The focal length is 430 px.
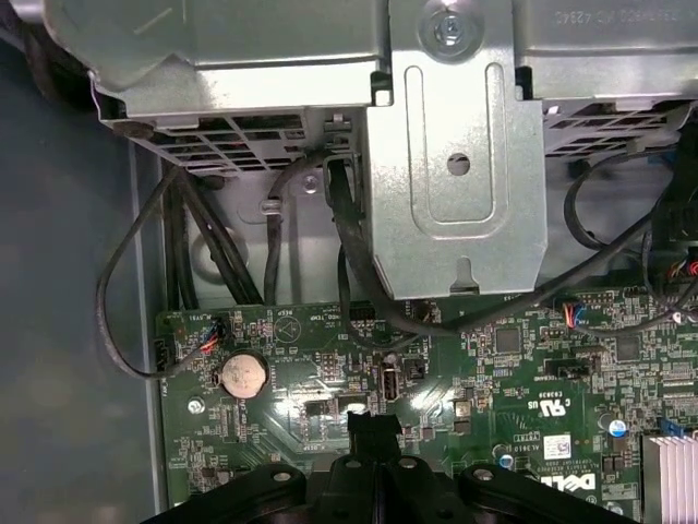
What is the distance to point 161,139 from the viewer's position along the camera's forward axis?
14.2 centimetres

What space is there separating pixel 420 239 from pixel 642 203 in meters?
0.166

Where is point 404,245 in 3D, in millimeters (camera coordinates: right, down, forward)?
(15, -6, 118)

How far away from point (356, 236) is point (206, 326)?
10.7 centimetres

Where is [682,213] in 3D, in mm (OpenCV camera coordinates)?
(114, -18, 146)

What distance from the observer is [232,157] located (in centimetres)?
17.4

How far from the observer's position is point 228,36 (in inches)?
4.55

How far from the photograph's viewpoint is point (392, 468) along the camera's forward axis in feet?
0.371

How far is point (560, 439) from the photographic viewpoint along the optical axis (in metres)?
0.207

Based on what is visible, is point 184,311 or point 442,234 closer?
point 442,234

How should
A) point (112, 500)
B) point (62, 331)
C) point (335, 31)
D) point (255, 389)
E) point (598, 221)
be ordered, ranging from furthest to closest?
point (598, 221), point (255, 389), point (112, 500), point (62, 331), point (335, 31)

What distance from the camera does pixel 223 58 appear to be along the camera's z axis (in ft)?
0.381

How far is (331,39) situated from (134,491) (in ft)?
0.620

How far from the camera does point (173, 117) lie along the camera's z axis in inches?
4.71

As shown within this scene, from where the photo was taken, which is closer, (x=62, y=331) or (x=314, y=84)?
(x=314, y=84)

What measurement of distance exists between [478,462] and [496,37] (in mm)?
181

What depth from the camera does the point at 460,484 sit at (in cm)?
10.8

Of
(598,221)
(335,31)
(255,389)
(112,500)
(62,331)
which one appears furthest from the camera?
(598,221)

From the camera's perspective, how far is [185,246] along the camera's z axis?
0.215 meters

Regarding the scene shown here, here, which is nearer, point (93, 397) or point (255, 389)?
point (93, 397)

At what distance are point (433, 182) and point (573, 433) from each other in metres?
0.162

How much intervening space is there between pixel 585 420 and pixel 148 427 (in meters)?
0.206

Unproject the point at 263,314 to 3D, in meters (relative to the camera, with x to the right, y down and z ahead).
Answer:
(-0.040, 0.022, 0.201)
